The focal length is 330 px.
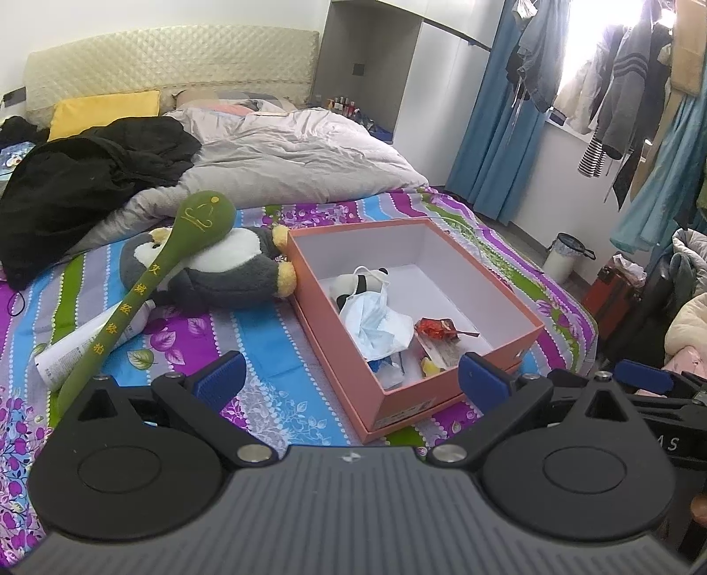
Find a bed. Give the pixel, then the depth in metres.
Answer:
[274, 350], 0.494 metres

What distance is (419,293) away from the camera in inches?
26.05

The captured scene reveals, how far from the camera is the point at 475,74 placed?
6.485 ft

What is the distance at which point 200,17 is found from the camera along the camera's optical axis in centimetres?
127.8

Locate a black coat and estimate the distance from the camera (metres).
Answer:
[89,186], 0.489 metres

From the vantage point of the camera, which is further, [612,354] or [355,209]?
[612,354]

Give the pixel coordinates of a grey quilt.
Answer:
(292, 164)

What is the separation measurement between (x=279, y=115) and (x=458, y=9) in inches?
57.85

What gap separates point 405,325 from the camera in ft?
1.604

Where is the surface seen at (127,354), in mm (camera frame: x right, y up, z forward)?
(-344, -116, 410)

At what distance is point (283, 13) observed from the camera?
150.6cm

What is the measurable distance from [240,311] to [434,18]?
2012mm

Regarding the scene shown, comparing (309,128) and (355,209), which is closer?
(355,209)

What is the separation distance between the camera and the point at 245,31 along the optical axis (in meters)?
1.450

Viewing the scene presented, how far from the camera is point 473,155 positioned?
2348 mm

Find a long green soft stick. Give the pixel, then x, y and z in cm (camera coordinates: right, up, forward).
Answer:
(146, 288), at (-30.3, -1.5, 41.9)

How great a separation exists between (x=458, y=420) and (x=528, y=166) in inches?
87.62

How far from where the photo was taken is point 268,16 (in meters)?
1.473

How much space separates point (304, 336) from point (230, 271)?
0.512 feet

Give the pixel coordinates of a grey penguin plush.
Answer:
(221, 274)

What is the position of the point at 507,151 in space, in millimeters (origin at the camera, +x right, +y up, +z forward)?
(1117, 911, 2079)

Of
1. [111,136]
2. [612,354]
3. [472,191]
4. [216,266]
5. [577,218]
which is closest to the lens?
[216,266]
